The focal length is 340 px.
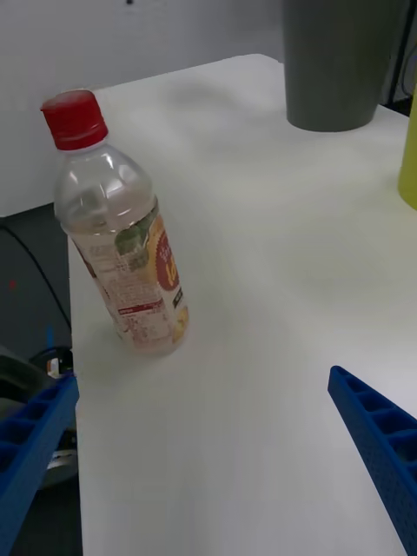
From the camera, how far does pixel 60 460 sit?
2.094 feet

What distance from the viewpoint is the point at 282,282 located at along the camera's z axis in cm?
35.6

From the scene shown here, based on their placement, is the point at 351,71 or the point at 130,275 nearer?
the point at 130,275

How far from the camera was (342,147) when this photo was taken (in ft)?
1.804

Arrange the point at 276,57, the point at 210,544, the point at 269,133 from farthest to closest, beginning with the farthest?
the point at 276,57, the point at 269,133, the point at 210,544

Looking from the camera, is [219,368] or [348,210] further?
[348,210]

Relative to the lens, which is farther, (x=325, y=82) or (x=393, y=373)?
(x=325, y=82)

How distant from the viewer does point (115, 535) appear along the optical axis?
213mm

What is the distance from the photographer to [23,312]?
1420mm

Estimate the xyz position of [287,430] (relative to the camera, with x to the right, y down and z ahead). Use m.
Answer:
(0.061, 0.109, 0.248)

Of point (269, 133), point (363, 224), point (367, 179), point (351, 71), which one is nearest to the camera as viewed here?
point (363, 224)

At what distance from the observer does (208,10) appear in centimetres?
165.4

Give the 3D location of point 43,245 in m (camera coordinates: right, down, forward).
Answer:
(-0.821, -0.181, 1.734)

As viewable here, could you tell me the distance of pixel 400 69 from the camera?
2.171 metres

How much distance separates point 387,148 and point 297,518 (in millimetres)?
526

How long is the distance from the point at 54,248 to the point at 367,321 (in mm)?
1666

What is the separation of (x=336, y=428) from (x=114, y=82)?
191.3cm

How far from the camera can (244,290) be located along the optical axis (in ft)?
1.160

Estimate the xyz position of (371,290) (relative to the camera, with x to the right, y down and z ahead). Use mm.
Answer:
(164, 10, 335)

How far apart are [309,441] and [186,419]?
92mm

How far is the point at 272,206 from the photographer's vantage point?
45.7cm

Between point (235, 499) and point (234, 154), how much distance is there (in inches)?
20.04

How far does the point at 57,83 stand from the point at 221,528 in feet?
6.335
